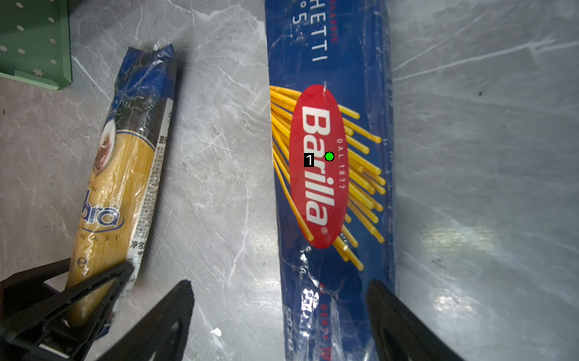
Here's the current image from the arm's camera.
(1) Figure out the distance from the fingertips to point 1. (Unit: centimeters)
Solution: 6.7 centimetres.
